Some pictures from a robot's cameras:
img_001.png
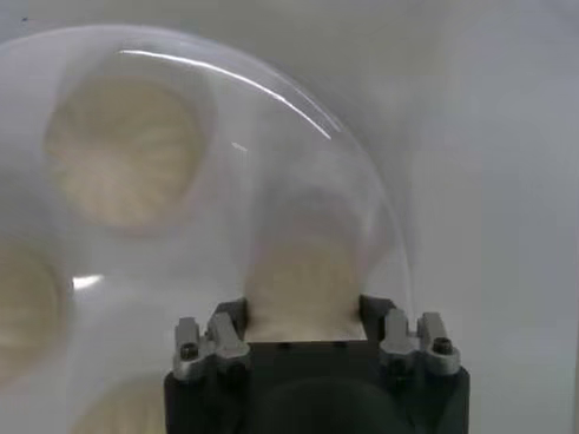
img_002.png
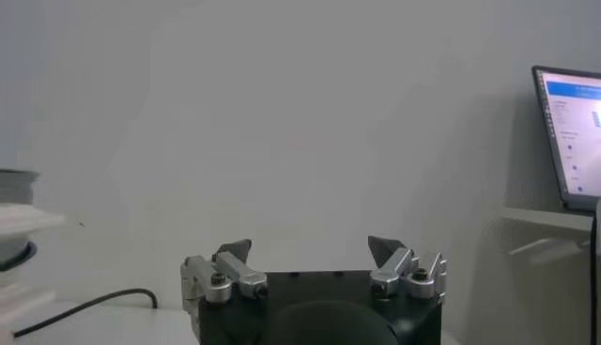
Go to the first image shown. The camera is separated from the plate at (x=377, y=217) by 24.8 centimetres.
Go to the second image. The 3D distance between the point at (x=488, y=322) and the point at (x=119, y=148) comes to 73.4 centimetres.
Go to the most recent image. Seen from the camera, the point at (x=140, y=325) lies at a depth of 45.2 centimetres.
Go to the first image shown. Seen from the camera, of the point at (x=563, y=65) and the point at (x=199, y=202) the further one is the point at (x=563, y=65).
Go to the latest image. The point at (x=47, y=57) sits 51.9 centimetres from the camera.
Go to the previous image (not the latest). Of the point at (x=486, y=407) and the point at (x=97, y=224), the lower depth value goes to the point at (x=97, y=224).
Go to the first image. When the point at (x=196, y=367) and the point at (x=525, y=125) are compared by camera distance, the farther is the point at (x=525, y=125).
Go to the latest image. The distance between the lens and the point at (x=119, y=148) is 52.4 centimetres.
